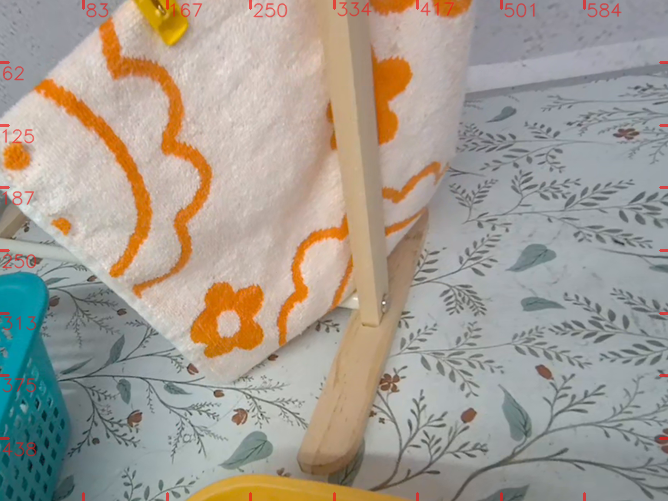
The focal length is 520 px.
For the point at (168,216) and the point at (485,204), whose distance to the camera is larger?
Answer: the point at (485,204)
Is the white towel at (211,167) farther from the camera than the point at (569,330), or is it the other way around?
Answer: the point at (569,330)
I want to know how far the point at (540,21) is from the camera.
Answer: 55.9 cm
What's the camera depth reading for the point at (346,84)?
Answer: 24.7 cm
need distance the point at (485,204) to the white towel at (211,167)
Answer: 25.0 cm
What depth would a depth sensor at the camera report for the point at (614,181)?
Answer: 43.2 cm
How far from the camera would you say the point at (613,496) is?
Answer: 27.3 cm
